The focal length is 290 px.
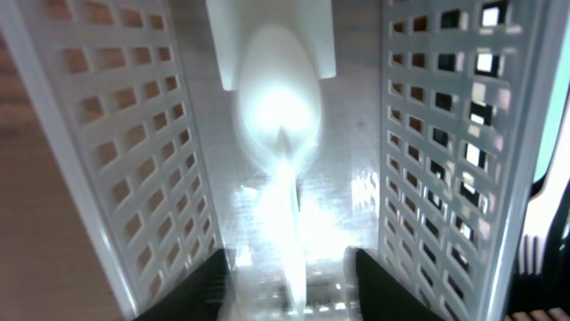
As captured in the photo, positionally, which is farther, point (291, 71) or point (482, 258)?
point (291, 71)

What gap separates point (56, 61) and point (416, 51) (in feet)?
0.399

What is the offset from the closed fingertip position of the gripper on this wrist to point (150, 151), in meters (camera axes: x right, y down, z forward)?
(-0.053, -0.038, 0.018)

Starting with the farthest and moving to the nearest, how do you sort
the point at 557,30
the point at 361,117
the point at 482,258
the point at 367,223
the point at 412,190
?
the point at 367,223 → the point at 361,117 → the point at 412,190 → the point at 482,258 → the point at 557,30

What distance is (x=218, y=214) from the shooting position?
0.591 ft

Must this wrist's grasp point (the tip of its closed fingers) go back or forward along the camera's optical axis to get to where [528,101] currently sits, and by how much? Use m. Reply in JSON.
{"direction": "back", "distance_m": 0.026}

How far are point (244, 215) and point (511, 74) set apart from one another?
0.148m

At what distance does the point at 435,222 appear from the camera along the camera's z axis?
119mm

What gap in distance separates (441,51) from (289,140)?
0.273 feet

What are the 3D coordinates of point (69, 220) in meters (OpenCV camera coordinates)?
(-0.140, 0.038, 0.183)

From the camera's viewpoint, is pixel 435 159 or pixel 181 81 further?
pixel 181 81

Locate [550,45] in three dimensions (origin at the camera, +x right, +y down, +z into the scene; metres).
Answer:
(0.059, -0.026, 0.064)

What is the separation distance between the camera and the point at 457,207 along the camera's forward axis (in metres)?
0.103

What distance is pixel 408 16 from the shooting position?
0.121 metres

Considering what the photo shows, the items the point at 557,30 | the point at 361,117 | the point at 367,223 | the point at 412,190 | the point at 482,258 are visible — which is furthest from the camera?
the point at 367,223

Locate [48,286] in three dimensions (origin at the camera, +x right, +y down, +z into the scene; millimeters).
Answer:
(-169, 88, 202)

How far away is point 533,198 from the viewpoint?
17.3 cm

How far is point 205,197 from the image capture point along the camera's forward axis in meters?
0.166

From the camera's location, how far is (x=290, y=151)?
0.162 m

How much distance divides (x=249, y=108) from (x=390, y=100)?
0.239ft

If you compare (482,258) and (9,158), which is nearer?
(482,258)

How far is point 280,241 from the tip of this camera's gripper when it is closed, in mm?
96

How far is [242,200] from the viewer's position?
17.7 centimetres

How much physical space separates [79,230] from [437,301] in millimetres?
210

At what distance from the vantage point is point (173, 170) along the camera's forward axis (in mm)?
130

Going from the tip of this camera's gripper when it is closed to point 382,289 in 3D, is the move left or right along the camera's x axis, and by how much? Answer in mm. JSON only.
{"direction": "right", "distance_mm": 23}

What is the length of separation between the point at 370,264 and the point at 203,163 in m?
0.116
